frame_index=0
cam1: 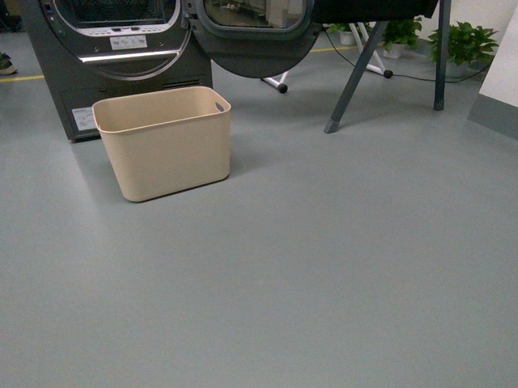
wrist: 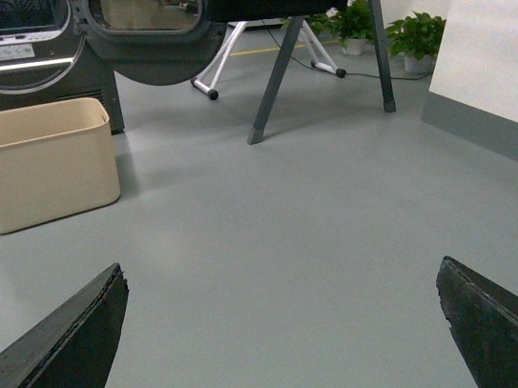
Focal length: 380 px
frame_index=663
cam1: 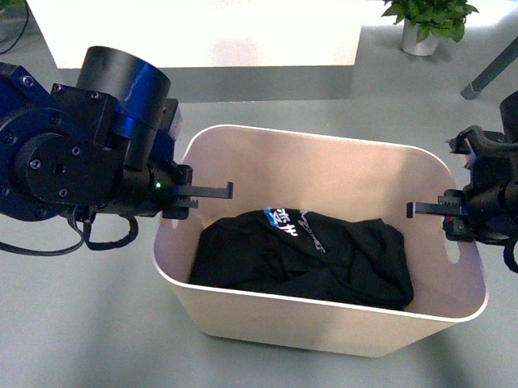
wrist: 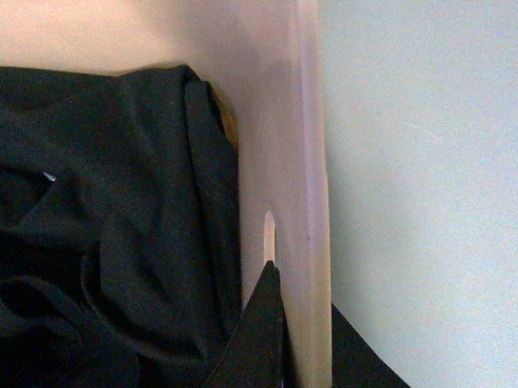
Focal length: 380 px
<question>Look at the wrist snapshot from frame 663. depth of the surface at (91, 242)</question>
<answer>It's about 21.0 centimetres away.</answer>
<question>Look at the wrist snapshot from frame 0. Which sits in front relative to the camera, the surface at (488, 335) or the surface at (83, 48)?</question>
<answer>The surface at (488, 335) is the nearer one.</answer>
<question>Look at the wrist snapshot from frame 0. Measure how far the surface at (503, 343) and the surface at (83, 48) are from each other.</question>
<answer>Just about 138.4 centimetres.</answer>
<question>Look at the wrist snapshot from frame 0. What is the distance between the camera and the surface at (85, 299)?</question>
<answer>Depth: 8.1 centimetres.</answer>
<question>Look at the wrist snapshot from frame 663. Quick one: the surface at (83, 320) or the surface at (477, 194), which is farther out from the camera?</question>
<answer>I'd go with the surface at (477, 194).</answer>
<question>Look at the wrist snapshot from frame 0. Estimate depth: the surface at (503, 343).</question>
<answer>8.1 centimetres or so.</answer>
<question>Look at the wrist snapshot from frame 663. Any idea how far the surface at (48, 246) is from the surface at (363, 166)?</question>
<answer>That's roughly 23.5 centimetres.</answer>
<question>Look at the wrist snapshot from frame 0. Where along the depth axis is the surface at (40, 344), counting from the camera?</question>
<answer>I'd estimate 6.9 centimetres.</answer>
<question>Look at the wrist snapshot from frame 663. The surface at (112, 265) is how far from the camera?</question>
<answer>19.4 centimetres.</answer>
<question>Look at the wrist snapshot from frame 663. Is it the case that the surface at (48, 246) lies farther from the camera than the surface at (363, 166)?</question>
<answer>No.</answer>
